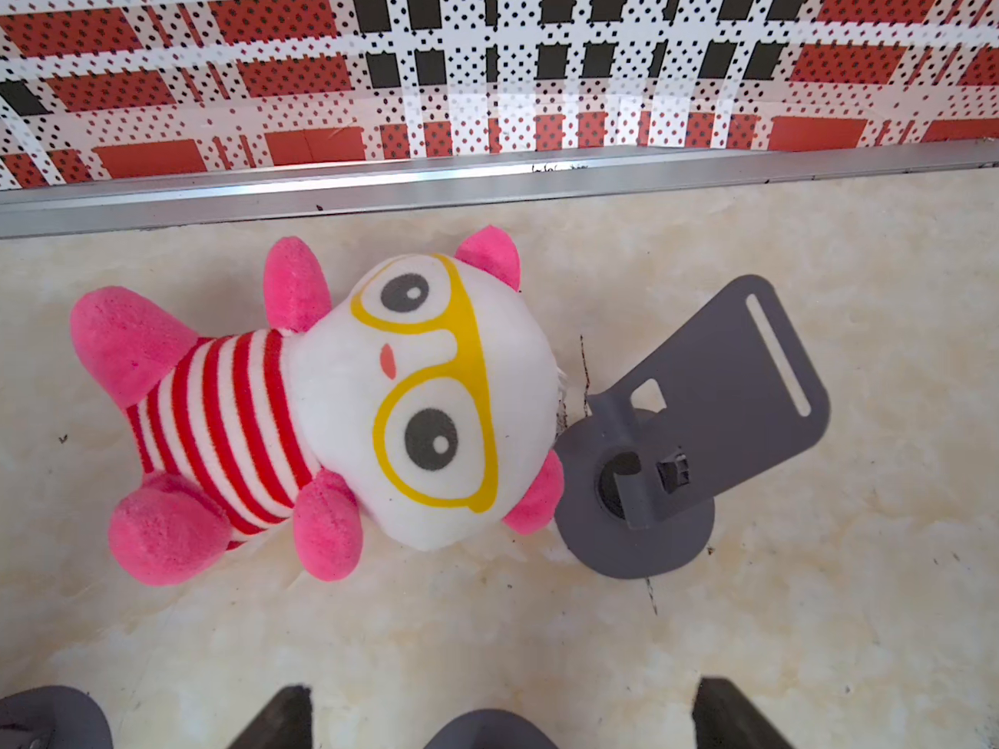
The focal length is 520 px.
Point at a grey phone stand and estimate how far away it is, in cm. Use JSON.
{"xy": [646, 464], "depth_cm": 20.9}
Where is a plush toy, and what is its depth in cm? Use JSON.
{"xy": [385, 407], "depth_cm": 19.5}
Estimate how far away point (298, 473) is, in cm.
20.9
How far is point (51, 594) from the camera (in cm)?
24.4
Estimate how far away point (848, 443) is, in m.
0.275
